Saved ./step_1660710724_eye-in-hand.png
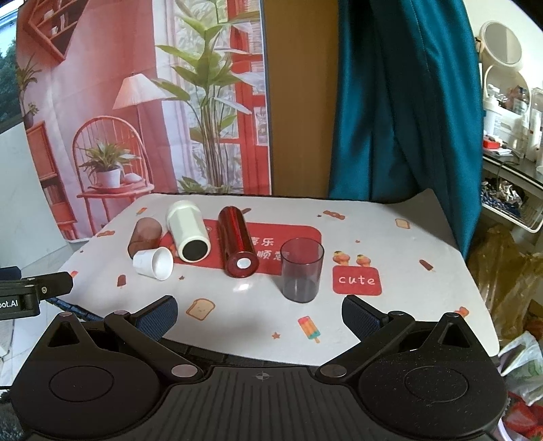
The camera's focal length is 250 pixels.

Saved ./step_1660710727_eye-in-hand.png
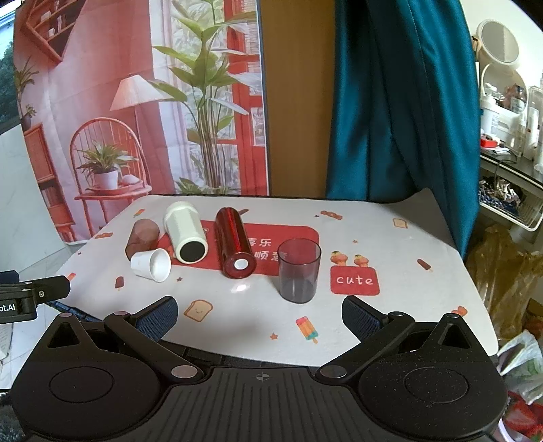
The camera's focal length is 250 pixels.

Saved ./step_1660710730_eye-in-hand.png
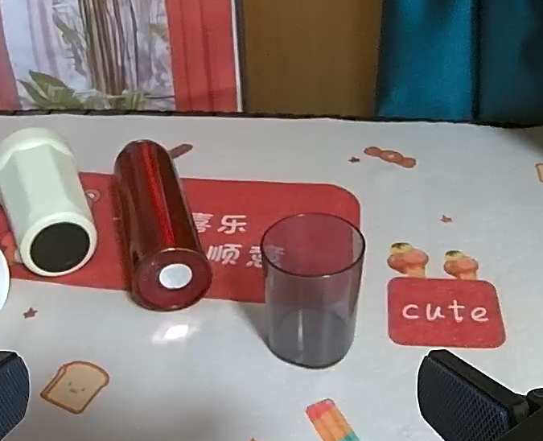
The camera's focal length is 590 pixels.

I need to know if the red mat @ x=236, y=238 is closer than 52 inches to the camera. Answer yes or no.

yes

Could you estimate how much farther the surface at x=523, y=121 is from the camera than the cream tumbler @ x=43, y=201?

9 inches

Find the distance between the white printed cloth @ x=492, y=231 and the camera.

21 inches

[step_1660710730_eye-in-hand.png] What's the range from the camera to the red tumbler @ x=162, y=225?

19 inches

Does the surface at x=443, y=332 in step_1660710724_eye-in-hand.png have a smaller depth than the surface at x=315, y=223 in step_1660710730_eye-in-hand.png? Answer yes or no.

yes

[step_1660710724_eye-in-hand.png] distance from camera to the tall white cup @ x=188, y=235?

19 inches

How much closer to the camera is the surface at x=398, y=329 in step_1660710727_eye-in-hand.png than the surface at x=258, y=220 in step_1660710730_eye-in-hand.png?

19 inches

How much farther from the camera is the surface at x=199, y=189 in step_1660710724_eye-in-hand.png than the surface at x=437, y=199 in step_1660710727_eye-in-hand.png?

19 inches

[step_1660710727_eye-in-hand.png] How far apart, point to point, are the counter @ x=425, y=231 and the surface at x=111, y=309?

29 inches

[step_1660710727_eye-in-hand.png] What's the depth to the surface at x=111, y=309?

16 inches

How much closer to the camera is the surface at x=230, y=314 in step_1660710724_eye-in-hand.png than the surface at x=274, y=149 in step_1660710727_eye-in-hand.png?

18 inches

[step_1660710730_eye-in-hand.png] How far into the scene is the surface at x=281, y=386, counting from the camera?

16 inches

